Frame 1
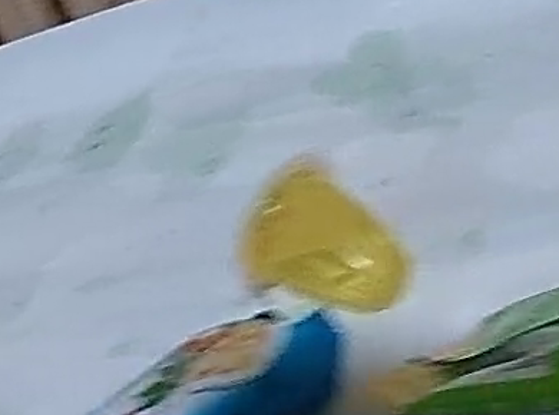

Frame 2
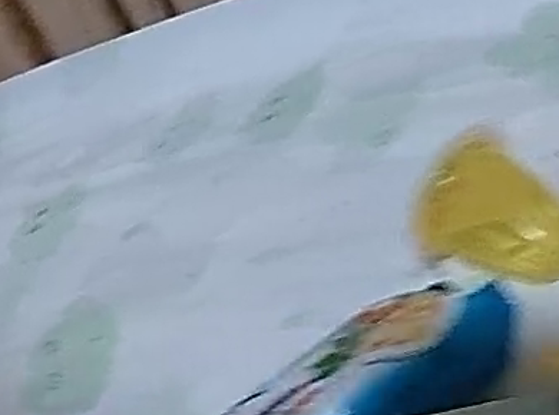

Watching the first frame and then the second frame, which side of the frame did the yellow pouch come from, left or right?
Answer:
left
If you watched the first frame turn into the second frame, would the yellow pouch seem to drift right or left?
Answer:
right
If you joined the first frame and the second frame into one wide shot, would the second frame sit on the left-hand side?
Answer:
yes
